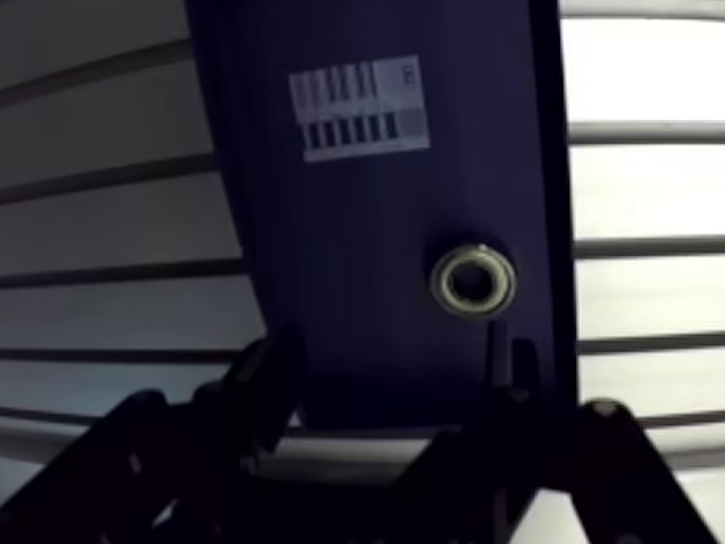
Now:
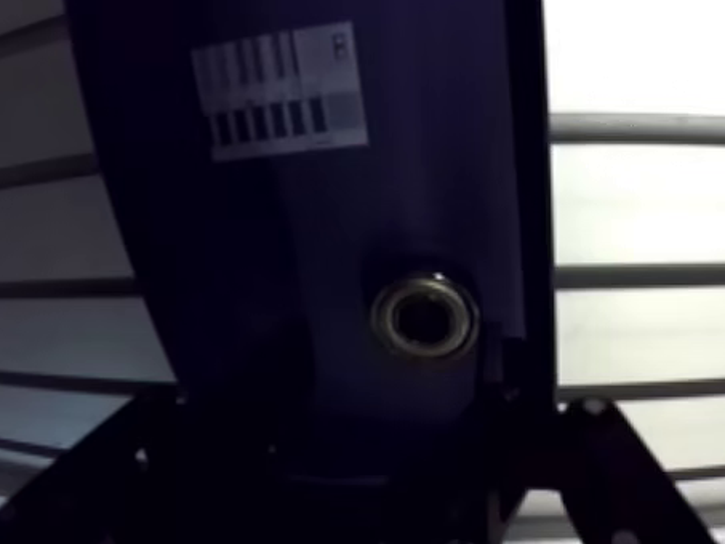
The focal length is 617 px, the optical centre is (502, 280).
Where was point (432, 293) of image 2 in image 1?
[479, 261]
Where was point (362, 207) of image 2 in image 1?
[425, 196]
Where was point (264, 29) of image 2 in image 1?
[349, 60]
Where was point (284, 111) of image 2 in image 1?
[364, 122]
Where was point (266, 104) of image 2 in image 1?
[349, 117]
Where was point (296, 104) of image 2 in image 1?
[374, 118]
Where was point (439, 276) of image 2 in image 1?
[484, 247]
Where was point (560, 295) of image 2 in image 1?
[580, 264]
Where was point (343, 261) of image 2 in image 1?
[409, 239]
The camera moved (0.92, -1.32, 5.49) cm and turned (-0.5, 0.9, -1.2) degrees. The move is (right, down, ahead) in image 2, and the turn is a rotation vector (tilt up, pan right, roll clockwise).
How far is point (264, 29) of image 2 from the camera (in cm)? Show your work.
In image 1: (349, 60)
Lens distortion: too large to triangulate
Depth by eye ≈ 15.1 cm
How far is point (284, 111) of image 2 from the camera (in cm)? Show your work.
In image 1: (364, 122)
Lens distortion: too large to triangulate
Depth by eye ≈ 16.3 cm
